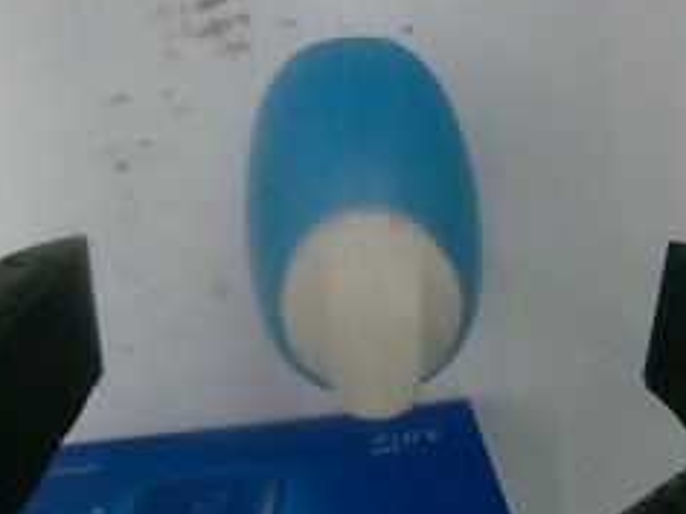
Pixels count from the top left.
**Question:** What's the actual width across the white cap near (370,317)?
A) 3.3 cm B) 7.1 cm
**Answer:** A

